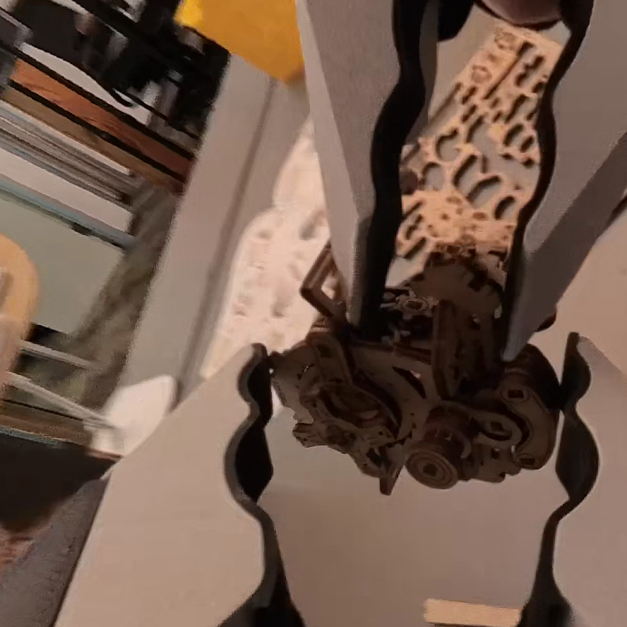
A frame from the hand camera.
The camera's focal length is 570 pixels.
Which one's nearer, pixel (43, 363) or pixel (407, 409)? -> pixel (407, 409)
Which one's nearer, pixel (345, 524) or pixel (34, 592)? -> pixel (34, 592)
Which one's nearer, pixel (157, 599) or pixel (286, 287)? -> pixel (157, 599)
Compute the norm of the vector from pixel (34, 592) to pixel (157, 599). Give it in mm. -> approx. 16 mm
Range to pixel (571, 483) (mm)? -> approx. 95 mm
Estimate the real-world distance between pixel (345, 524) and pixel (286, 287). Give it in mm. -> approx. 188 mm
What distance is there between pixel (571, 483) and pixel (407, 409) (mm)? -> approx. 42 mm
